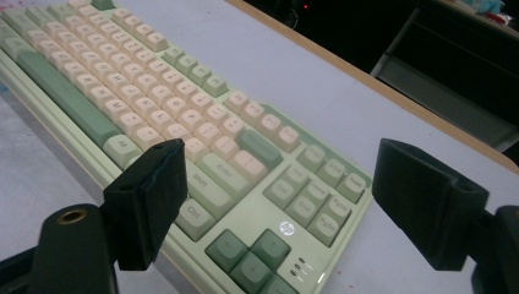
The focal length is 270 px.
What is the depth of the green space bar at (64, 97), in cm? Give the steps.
Actual size ~ 1.7 cm
Opposite edges: (58, 104), (75, 88)
Size in pixels = sqrt((75 - 58)**2 + (104 - 88)**2) = 23 px
Distance from the camera = focal length * actual size / size in pixels = 270 * 1.7 / 23 = 20.0 cm
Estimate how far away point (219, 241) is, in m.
0.154
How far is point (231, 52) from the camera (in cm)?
37.4
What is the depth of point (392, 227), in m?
0.238
